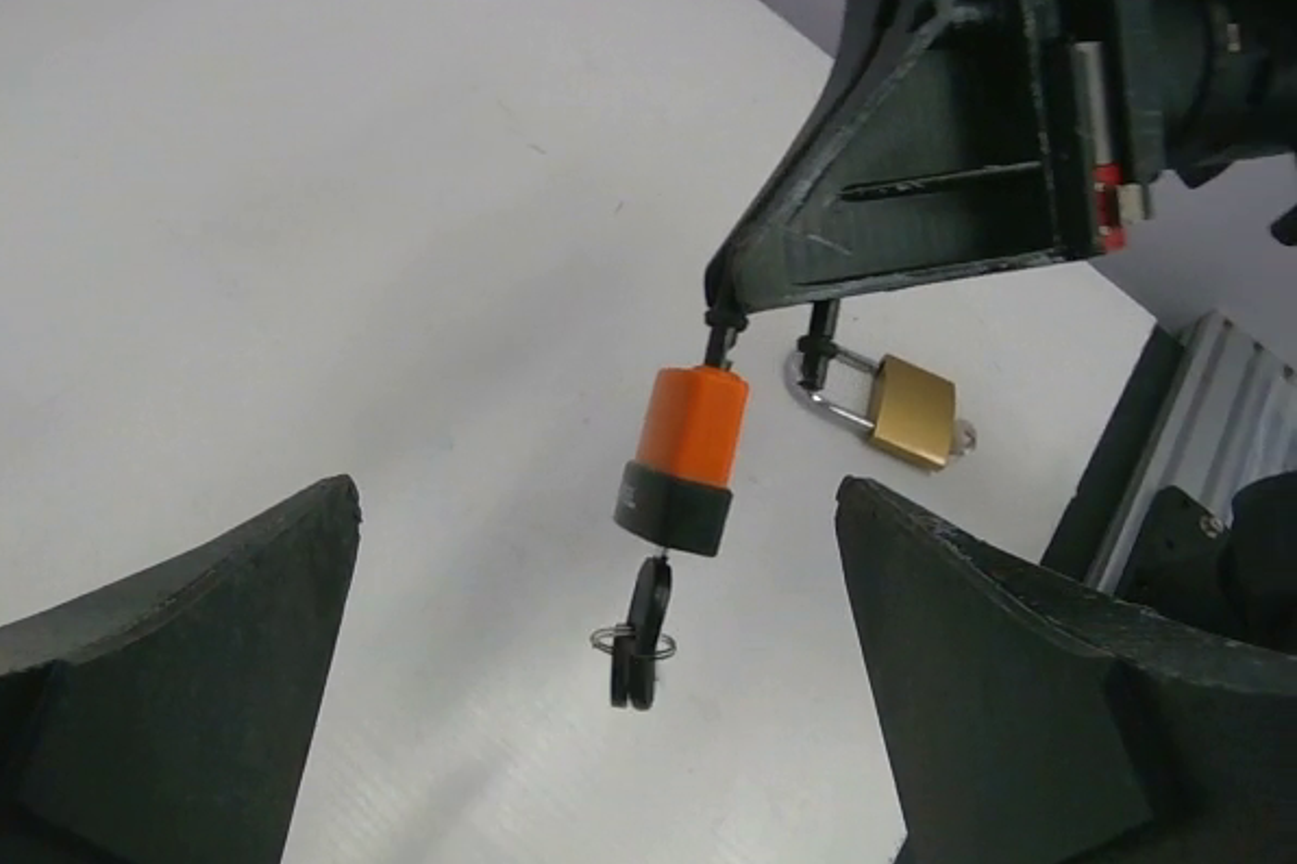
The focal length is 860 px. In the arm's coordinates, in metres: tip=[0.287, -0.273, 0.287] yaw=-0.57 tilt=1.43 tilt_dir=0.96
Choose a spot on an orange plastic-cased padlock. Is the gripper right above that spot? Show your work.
Orange plastic-cased padlock: at (675, 499)
Going straight down, the gripper lands at: (421, 744)
Error right in the picture ≈ 0.029 m
Error up in the picture ≈ 0.019 m
Picture right, in the arm's axes = (cos(yaw), sin(yaw)) = (cos(-0.57), sin(-0.57)) = (0.842, -0.540)
Picture up, in the arm's axes = (-sin(yaw), cos(yaw)) = (0.540, 0.842)
Move = error right × picture right + error up × picture up = 0.029 × (0.842, -0.540) + 0.019 × (0.540, 0.842) = (0.035, 0.000) m
Target = tip + move = (0.287, -0.273) + (0.035, 0.000) = (0.322, -0.273) m
Distance to move = √(0.035² + 0.000²) = 0.035 m
Lined up (within 0.02 m)? 0.035 ≥ 0.02, so no
